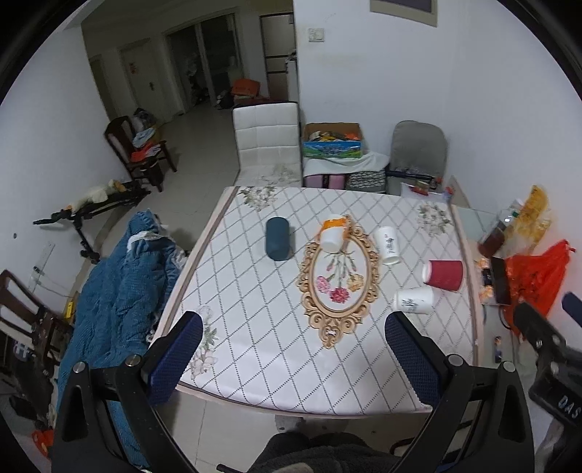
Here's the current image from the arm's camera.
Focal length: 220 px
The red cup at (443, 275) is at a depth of 19.4in.
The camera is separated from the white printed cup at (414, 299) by 18.4in.
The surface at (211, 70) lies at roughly 127.8in from the camera.
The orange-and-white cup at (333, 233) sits 23.6in from the camera.
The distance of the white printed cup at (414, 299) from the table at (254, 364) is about 16.1in.
